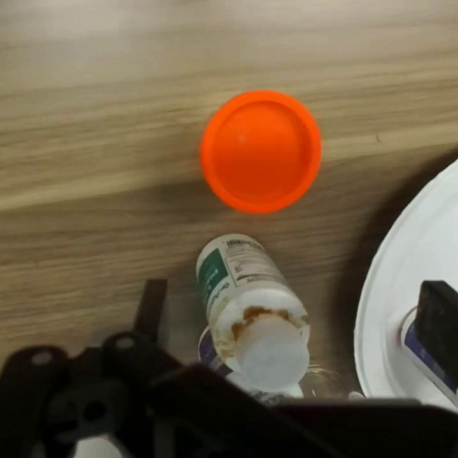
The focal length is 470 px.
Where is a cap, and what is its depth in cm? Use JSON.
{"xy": [259, 151], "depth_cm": 19.6}
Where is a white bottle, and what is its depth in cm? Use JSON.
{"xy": [254, 307], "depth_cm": 18.8}
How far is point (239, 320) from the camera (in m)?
0.188
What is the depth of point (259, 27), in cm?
22.9
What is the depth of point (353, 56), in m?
0.238
